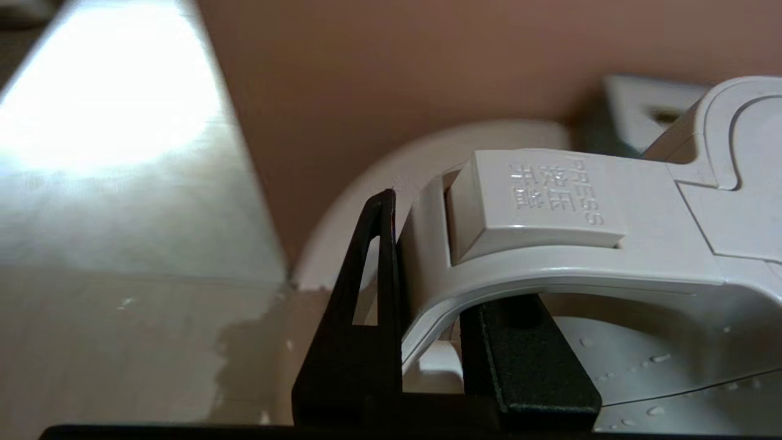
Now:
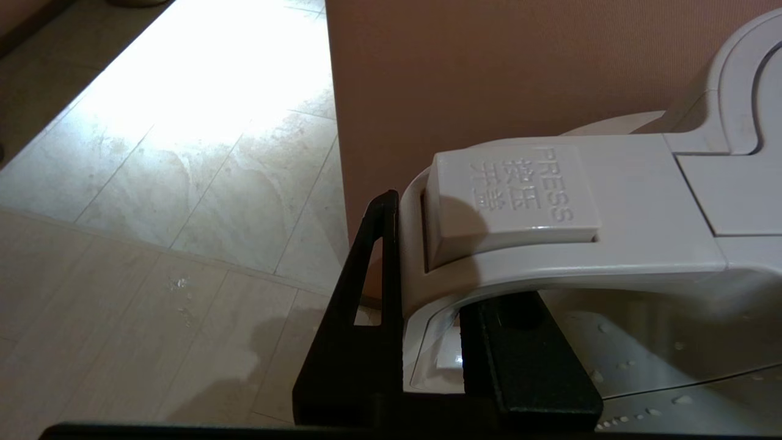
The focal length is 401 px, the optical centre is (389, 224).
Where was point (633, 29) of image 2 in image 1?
[428, 83]
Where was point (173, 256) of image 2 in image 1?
[118, 278]
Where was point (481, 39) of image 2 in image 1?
[334, 95]
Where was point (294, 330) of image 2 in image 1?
[246, 323]
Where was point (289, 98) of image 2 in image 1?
[202, 110]
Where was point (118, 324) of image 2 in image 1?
[78, 350]
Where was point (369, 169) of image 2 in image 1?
[280, 184]
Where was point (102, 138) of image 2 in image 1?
[15, 175]
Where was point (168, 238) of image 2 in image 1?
[110, 262]
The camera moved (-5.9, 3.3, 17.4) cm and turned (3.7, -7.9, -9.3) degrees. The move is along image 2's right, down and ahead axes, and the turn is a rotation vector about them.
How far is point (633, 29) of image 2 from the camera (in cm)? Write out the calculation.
Same point in image 1: (428, 83)
Lens distortion: small
Without the rotation = (428, 83) rotated by (-3.7, 7.9, 9.3) degrees = (504, 121)
Parallax in x = 504 - 633 = -129 px
Pixels from centre = 504 - 389 = 115 px
Depth = (focal length * move right - pixels from centre * move ahead) / parallax = (401 * (-5.9) - 115 * 17.4) / (-129) = (-2365.9 - 2001) / (-129) = -4366.9 / (-129) = 33.9 cm
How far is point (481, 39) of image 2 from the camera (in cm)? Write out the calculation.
Same point in image 1: (334, 95)
Lens distortion: small
Without the rotation = (334, 95) rotated by (-3.7, 7.9, 9.3) degrees = (409, 121)
Parallax in y = 121 - 39 = 82 px
Pixels from centre = 121 - 224 = -103 px
Depth = (focal length * move down - pixels from centre * move ahead) / parallax = (401 * 3.3 - (-103) * 17.4) / 82 = (1323.3 - (-1792.2)) / 82 = 3115.5 / 82 = 38.0 cm
